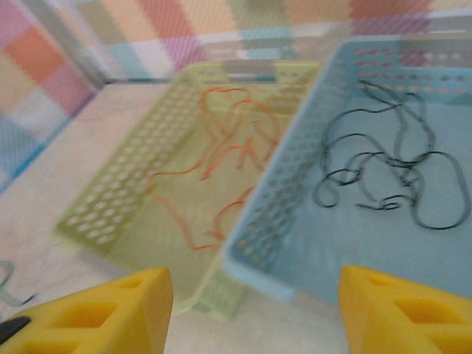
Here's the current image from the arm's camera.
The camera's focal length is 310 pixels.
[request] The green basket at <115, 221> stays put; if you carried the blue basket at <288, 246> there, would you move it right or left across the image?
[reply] Left.
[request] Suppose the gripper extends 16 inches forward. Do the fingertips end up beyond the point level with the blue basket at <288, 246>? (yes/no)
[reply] Yes.
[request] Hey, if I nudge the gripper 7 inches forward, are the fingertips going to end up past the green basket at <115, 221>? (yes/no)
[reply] No.
